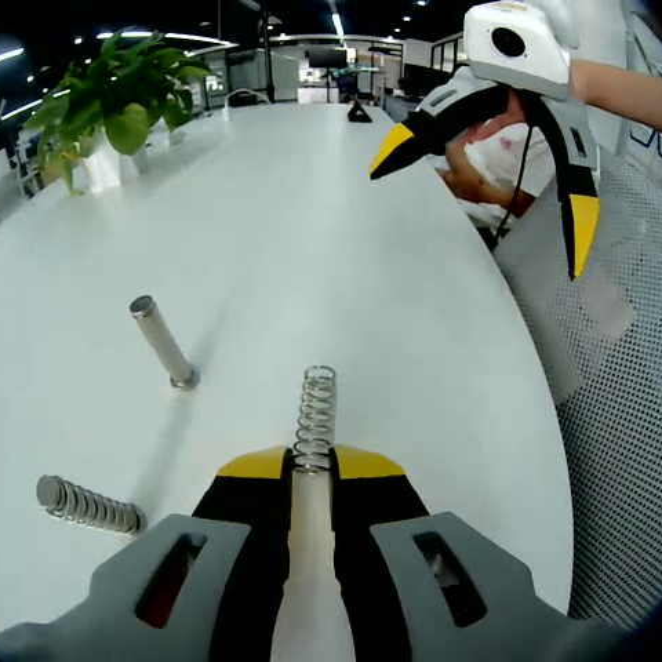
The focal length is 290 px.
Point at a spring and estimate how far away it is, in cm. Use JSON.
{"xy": [313, 437], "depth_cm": 12.2}
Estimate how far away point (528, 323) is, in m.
0.18
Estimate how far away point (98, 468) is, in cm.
11.1
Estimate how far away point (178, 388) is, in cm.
14.7
